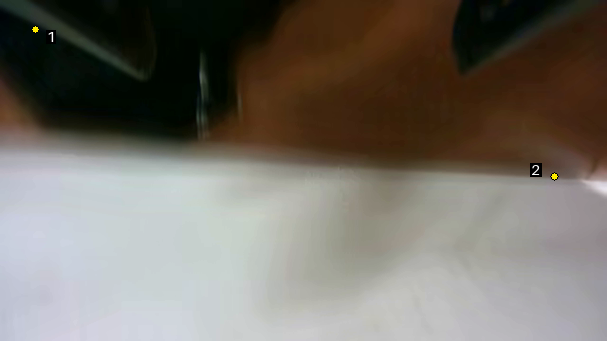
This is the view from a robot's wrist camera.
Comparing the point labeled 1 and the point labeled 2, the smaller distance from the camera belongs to the point labeled 1.
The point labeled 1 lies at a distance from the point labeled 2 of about 591 mm.
